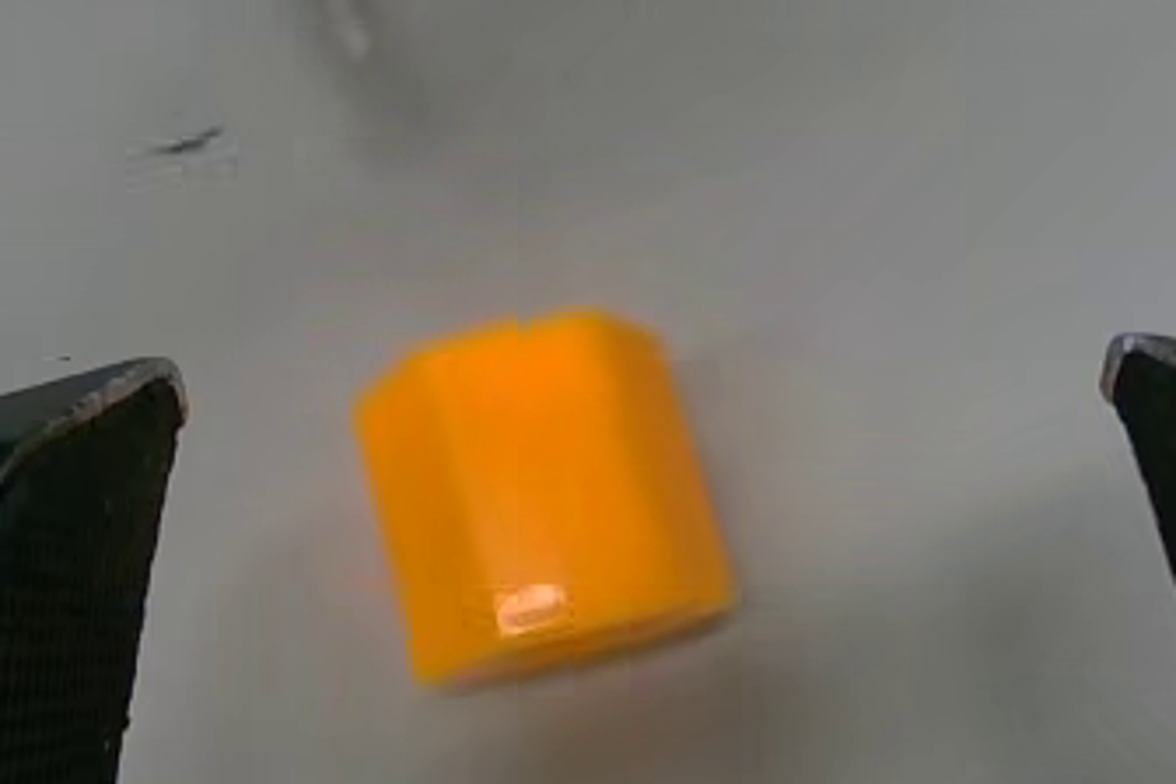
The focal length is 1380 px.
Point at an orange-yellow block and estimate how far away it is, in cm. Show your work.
Position in the image: (540, 488)
Endpoints: (383, 532), (699, 453)
Size in the image = sqrt((699 - 383)**2 + (532 - 453)**2) = 326 px
Physical size ~ 3.1 cm
Depth = focal length * physical size / size in the image = 1380 * 3.1 / 326 = 13.1 cm
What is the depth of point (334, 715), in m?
0.125
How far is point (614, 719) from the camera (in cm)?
13.1
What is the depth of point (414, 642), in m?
0.119
